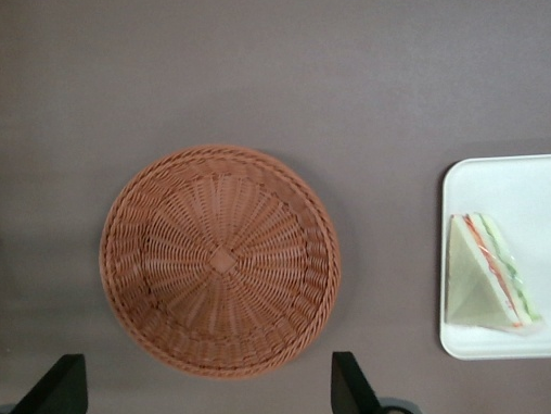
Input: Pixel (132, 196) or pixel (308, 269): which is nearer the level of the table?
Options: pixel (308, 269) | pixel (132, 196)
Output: pixel (308, 269)
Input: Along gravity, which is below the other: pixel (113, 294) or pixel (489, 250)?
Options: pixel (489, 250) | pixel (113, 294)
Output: pixel (489, 250)
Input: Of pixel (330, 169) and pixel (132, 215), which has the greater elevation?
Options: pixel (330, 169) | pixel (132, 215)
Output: pixel (132, 215)
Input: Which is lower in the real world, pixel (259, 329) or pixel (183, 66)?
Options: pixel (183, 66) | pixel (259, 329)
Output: pixel (183, 66)
